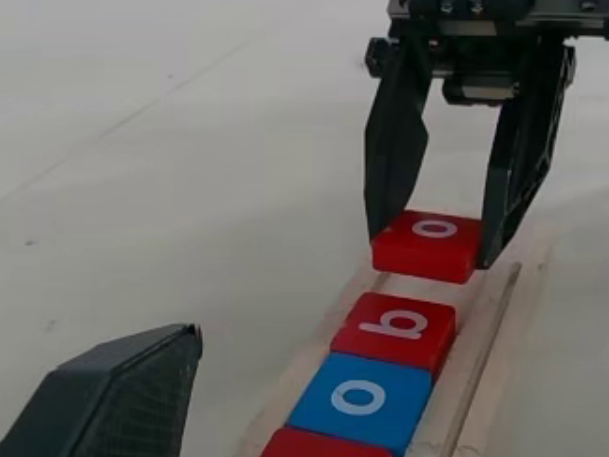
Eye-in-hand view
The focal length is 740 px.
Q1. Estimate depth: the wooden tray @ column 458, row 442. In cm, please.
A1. 18.5 cm

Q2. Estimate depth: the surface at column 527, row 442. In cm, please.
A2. 18.7 cm

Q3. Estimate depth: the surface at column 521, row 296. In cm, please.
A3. 24.1 cm

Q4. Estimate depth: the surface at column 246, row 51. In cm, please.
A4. 52.4 cm

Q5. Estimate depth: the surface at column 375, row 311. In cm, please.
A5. 23.0 cm

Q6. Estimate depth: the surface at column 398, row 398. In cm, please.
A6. 19.6 cm

